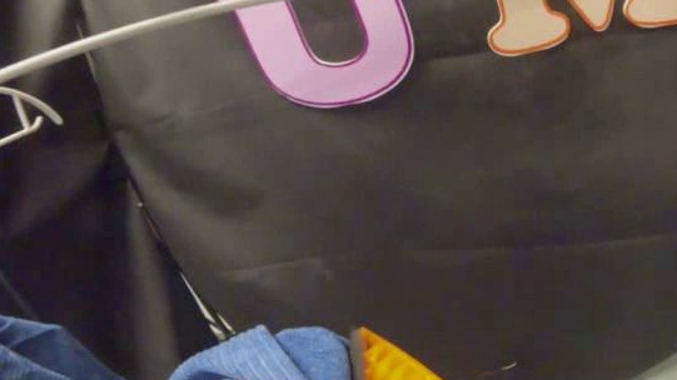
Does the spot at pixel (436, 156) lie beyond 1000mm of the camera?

Nope.

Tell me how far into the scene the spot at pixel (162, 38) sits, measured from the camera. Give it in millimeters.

About 600mm.

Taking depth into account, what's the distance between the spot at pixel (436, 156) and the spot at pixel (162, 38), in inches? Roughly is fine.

About 20in apart.

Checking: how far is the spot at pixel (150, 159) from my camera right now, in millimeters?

732mm from the camera.

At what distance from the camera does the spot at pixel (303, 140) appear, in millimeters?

The spot at pixel (303, 140) sits about 638mm away.

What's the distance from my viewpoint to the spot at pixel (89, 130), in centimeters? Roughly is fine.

Maybe 69cm.

